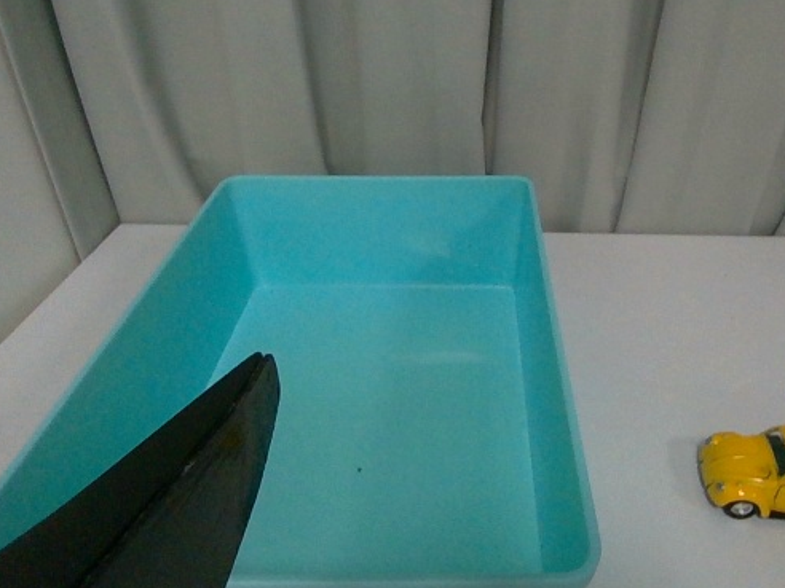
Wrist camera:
Checking alignment with the toy near (742, 486): does the arm go left or right? right
Fingertips: closer than 200 mm to the teal bin near (426, 474)? (yes/no) no
Find how much the toy near (742, 486) is above or below the end effector axis, per the wrist camera. down by 227 mm
